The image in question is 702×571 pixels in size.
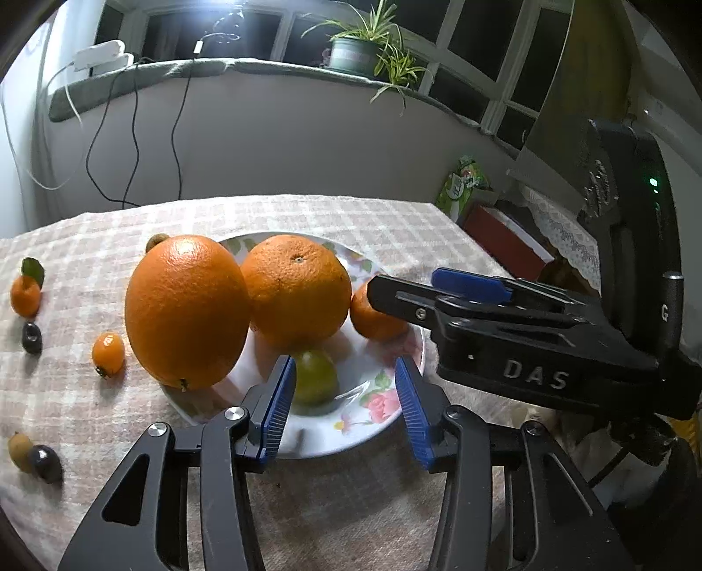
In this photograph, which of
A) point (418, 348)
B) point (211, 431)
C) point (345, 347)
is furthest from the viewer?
point (345, 347)

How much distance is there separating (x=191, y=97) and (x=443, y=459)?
61.9 centimetres

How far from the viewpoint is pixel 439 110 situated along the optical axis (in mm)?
619

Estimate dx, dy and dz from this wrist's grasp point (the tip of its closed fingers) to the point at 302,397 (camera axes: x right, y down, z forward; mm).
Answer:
(-23, 21, 6)

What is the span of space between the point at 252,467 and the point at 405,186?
84.8 cm

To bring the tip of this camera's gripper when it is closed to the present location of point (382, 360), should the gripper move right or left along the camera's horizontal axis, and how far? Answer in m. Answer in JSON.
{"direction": "right", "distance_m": 0.024}

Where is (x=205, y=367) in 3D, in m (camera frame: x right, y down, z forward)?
(-0.058, 0.031, 0.098)

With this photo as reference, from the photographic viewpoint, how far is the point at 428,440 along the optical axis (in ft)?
0.220

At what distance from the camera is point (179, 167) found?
0.460m

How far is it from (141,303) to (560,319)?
158 millimetres

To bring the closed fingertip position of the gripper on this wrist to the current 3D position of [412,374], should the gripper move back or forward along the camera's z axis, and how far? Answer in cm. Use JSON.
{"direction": "back", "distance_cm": 2.9}

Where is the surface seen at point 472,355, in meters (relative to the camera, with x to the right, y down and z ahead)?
(0.040, 0.020, 0.078)

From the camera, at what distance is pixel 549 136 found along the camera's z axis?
73.6cm

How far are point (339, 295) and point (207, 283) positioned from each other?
0.079 meters

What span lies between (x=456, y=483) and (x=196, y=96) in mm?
623

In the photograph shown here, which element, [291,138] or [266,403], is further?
[291,138]

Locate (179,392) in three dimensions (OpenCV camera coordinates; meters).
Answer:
(-0.083, 0.049, 0.109)

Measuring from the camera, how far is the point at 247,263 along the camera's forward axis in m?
0.152

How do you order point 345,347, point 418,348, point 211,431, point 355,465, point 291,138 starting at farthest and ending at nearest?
point 291,138, point 345,347, point 418,348, point 355,465, point 211,431

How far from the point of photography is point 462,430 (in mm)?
66

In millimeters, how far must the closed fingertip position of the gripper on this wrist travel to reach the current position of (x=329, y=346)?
55

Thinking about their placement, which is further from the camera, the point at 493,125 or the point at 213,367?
the point at 493,125

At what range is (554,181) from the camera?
3.134 feet

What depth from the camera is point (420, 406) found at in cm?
8.1

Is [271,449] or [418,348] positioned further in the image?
[418,348]

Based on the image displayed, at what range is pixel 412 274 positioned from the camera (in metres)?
0.283

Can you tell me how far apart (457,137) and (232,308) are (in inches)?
34.95
